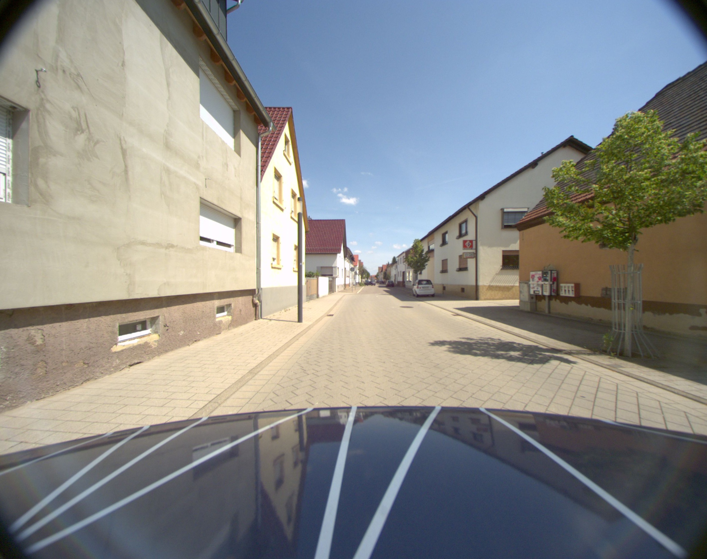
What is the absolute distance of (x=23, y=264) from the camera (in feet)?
9.10

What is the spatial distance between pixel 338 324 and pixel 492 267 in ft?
42.8

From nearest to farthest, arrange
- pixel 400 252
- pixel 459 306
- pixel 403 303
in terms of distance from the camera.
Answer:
pixel 459 306 < pixel 403 303 < pixel 400 252

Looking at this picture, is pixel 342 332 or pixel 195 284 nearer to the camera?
pixel 195 284

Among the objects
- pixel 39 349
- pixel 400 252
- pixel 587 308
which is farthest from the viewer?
pixel 400 252

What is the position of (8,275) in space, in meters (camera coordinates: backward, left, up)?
(-2.66, 3.71, 0.08)

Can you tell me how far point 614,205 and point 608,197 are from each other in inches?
38.3

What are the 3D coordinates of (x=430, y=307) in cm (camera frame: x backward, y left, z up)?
(-1415, -429, -146)

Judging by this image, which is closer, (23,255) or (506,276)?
(23,255)

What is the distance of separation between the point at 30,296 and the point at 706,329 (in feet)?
40.0

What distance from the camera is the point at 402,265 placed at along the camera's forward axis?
55325 mm

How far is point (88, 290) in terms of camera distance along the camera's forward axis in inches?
135

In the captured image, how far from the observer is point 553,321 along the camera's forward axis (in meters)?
9.23

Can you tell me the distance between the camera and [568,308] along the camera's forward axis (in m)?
9.66

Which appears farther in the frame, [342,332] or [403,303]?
[403,303]

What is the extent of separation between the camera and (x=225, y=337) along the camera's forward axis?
6.92 m

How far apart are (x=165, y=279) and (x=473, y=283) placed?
1825 centimetres

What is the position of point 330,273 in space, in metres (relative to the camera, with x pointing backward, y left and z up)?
(-31.44, 3.08, 1.13)

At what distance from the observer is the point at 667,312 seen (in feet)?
21.1

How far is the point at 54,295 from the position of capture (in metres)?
3.04

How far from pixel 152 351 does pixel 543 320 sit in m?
12.0

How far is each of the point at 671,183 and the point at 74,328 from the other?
32.0 feet

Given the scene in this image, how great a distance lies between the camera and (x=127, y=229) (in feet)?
13.0
